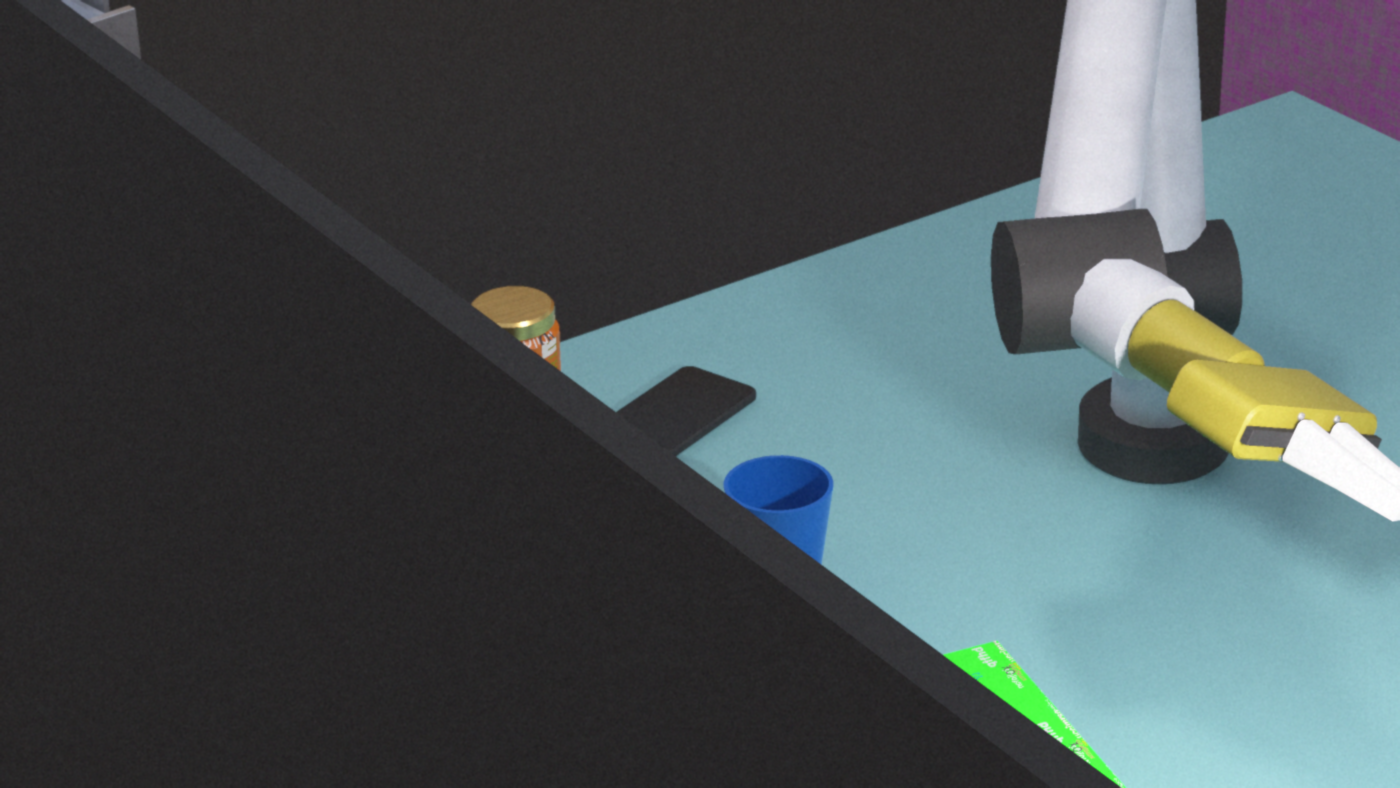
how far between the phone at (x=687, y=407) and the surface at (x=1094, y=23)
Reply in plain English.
Roughly 0.47 meters in a straight line.

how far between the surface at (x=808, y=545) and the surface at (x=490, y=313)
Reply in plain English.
Roughly 0.30 meters in a straight line.

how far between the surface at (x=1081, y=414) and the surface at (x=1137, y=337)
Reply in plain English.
Roughly 0.40 meters in a straight line.

